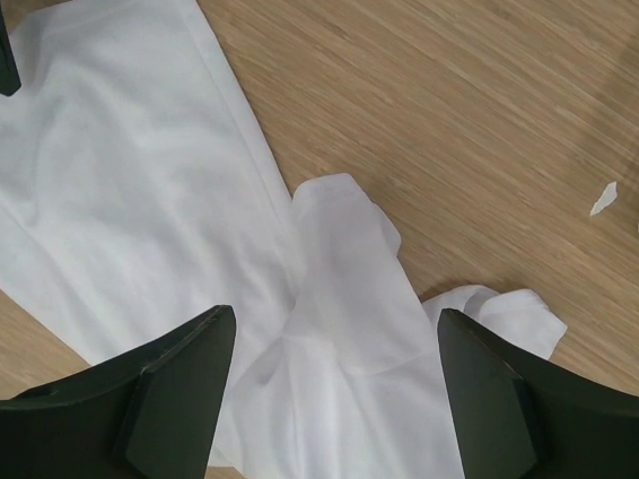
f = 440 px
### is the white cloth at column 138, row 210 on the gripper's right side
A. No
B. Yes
A.

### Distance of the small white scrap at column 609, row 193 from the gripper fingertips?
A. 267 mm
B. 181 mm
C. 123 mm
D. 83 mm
A.

